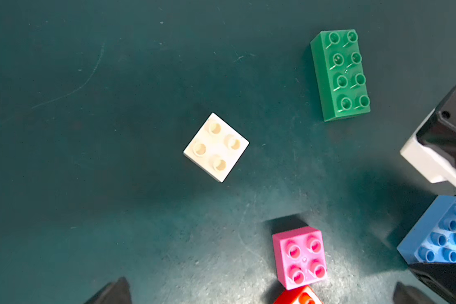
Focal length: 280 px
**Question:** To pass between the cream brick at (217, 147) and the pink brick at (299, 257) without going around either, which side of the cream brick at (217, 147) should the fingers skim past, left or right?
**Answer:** right

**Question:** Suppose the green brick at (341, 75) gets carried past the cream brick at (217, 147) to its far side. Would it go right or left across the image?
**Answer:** left

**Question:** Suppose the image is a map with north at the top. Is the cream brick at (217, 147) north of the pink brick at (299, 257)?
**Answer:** yes

